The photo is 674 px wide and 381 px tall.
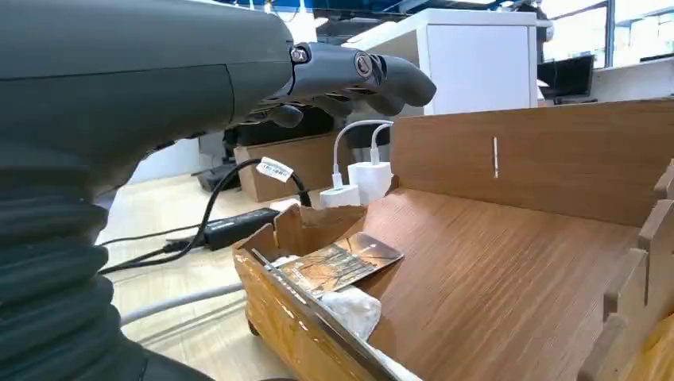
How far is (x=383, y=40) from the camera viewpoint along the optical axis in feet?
1.40

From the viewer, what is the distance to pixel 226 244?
46.7cm

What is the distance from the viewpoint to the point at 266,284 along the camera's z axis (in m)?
0.19

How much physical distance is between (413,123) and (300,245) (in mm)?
132

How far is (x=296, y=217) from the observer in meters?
0.28

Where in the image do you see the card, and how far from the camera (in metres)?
(342,263), 0.227 metres

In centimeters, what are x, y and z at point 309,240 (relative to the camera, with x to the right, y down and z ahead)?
(-2.7, 3.9, 27.8)

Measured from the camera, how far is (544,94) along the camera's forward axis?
2145mm

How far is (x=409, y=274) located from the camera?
0.20m

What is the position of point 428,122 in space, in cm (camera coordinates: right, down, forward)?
(6.3, -5.2, 25.2)

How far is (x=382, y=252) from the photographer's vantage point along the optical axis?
0.23 meters

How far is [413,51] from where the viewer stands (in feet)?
1.49
